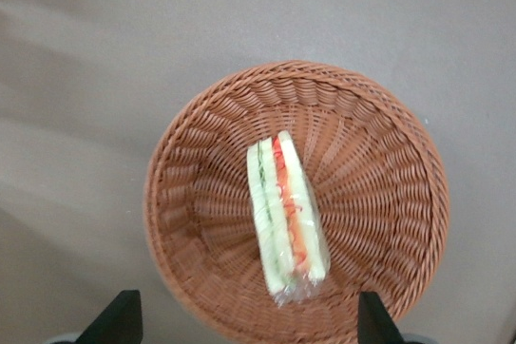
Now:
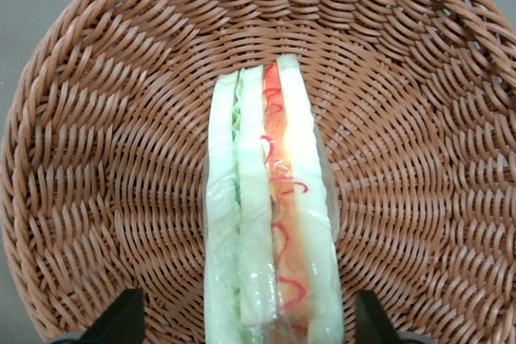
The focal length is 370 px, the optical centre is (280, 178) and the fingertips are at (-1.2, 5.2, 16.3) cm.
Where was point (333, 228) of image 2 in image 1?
[316, 226]
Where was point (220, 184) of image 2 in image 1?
[261, 213]
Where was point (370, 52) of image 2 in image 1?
[332, 115]
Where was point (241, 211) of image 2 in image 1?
[273, 225]
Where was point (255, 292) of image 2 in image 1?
[283, 261]
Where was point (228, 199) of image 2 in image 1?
[265, 220]
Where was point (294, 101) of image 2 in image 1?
[290, 161]
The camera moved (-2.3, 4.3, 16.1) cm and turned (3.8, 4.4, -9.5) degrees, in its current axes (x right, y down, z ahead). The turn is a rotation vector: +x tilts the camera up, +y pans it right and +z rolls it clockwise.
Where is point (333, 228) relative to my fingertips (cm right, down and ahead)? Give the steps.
Match in image 1: (316, 226)
Lens distortion: small
With the camera's turn undone = (316, 226) rotated by (-3.8, -4.4, 9.5) degrees = (277, 254)
Disparity in x = 277 − 333 = -56 px
Pixels from centre = 277 − 280 = -3 px
Depth = (focal length × move right − pixels from centre × move ahead) ÷ disparity = (370 × (-2.3) − (-3) × 16.1) ÷ (-56) = (-851 − (-48.3)) ÷ (-56) = -802.7 ÷ (-56) = 14.3 cm
Right of the camera = (x − centre x) × depth ÷ focal length = (333 − 280) × 14.3 ÷ 370 = 2.0 cm
Down from the camera = (y − centre y) × depth ÷ focal length = (228 − 178) × 14.3 ÷ 370 = 1.9 cm
Offset = (right, down, depth) − fingertips = (2.0, 1.9, 14.3) − (-1.2, 5.2, 16.3) = (3.2, -3.3, -2.0) cm
Between the fingers? no
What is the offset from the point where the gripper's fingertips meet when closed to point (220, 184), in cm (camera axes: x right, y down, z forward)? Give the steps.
Match in image 1: (261, 213)
Lens distortion: small
With the camera's turn undone = (261, 213) rotated by (-3.8, -4.4, 9.5) degrees = (225, 232)
Disparity in y = 232 − 184 = 48 px
Pixels from centre = 232 − 178 = 54 px
Depth = (focal length × move down − pixels from centre × move ahead) ÷ disparity = (370 × 4.3 − 54 × 16.1) ÷ 48 = (1591 − 869.4) ÷ 48 = 721.6 ÷ 48 = 15.0 cm
Right of the camera = (x − centre x) × depth ÷ focal length = (220 − 280) × 15.0 ÷ 370 = -2.4 cm
Down from the camera = (y − centre y) × depth ÷ focal length = (184 − 178) × 15.0 ÷ 370 = 0.2 cm
Offset = (right, down, depth) − fingertips = (-2.4, 0.2, 15.0) − (-1.2, 5.2, 16.3) = (-1.2, -5.0, -1.3) cm
Between the fingers? no
